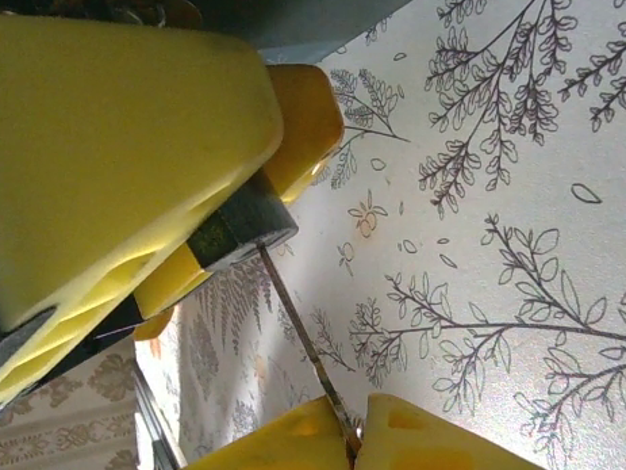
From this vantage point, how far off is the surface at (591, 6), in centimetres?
7.8 cm

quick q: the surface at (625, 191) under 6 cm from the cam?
no

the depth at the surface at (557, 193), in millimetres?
87 mm

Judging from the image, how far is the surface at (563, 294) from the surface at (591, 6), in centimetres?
4.7 cm

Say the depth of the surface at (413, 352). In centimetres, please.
13.1 cm

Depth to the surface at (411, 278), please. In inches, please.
5.0 in

